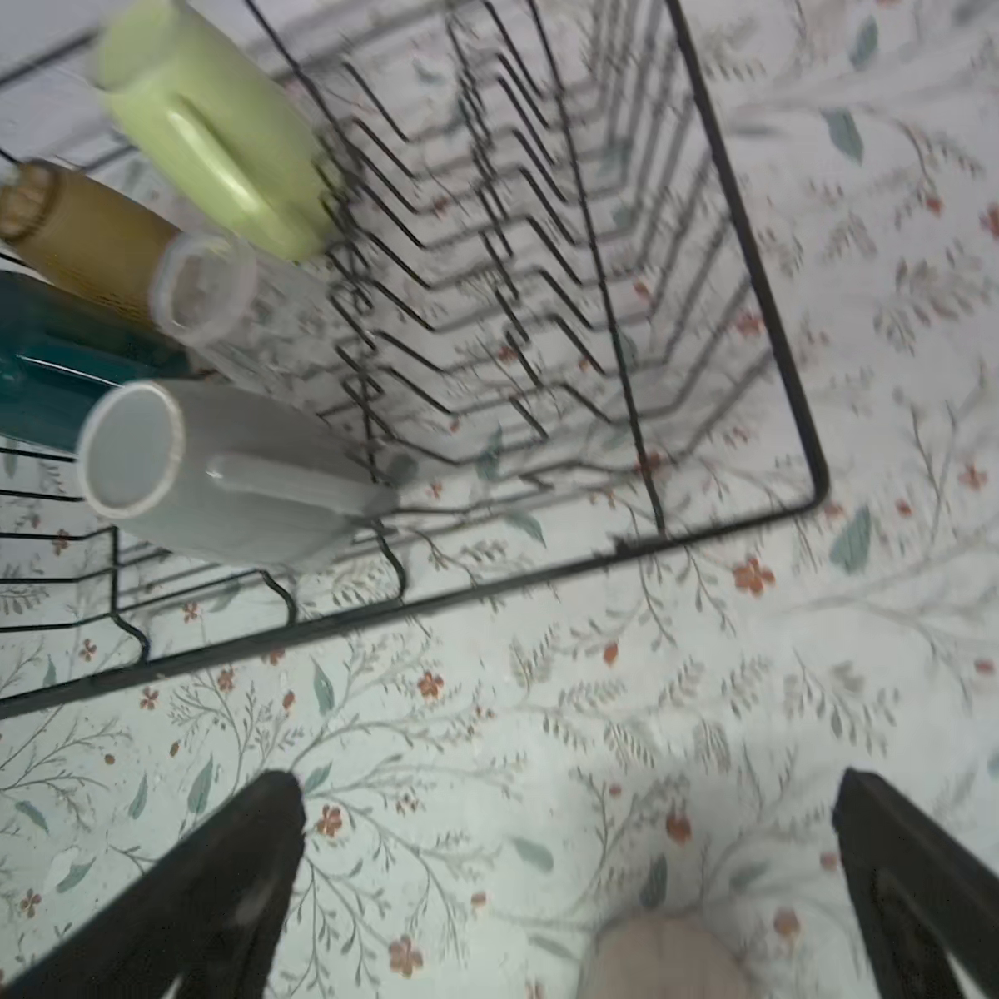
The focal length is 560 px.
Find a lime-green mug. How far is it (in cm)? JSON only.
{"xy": [197, 106], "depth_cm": 27.5}
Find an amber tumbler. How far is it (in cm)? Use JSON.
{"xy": [81, 234], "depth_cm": 31.8}
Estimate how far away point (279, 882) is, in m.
0.089
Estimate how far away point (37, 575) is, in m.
0.395
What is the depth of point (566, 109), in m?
0.359
